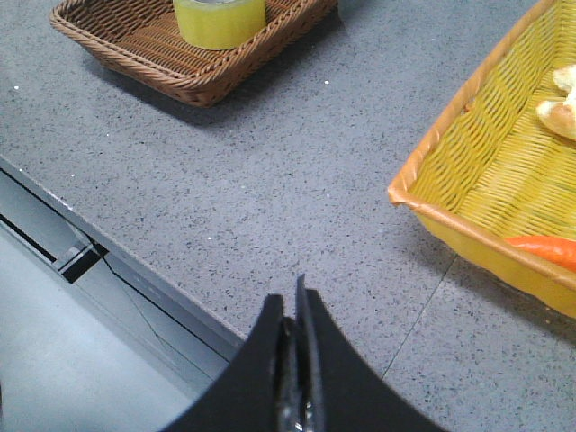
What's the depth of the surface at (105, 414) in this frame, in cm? Approx. 109.0 cm.
